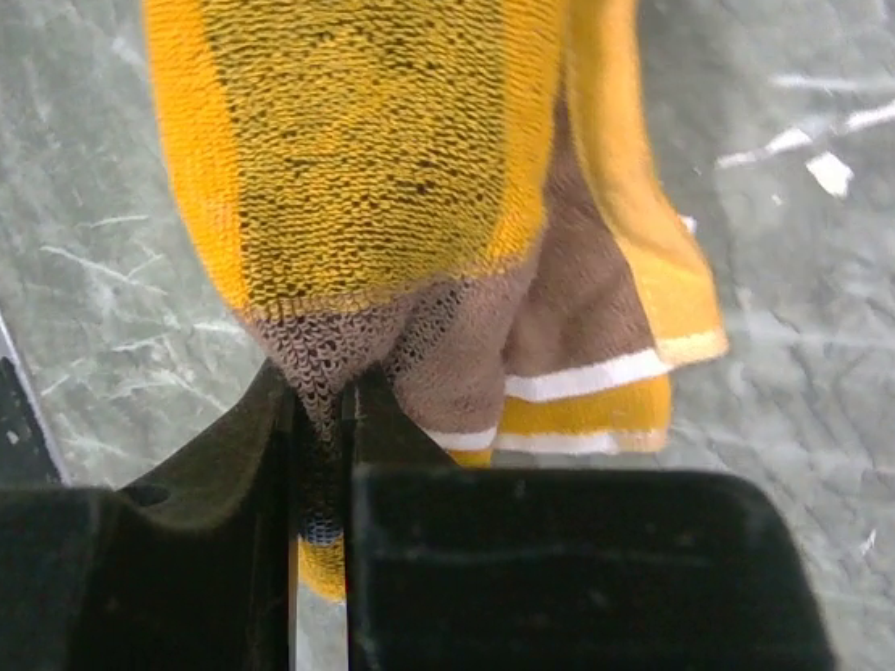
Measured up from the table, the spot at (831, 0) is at 0 centimetres.
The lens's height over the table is 17 centimetres.
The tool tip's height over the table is 5 centimetres.
